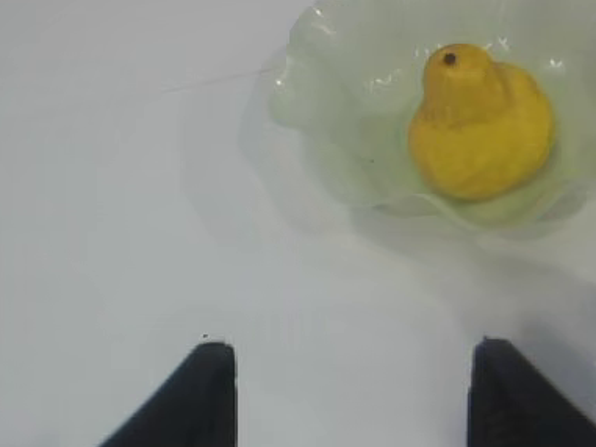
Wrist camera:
Is the yellow pear at pixel (477, 125) nearer the camera than the surface at (78, 0), or is it the reverse?
the yellow pear at pixel (477, 125)
Range to the pale green ruffled plate at pixel (352, 17)?
about 453 millimeters
What distance is the surface at (60, 207) from the camera at?
about 458 millimeters
For this image, determine the depth of the surface at (64, 139).
about 493 millimeters
What's the straight distance from the yellow pear at pixel (477, 125) over to the pale green ruffled plate at pixel (352, 17)?
about 128 millimeters
Between the surface at (78, 0) and the surface at (60, 207), what's the distance?
about 205 millimeters
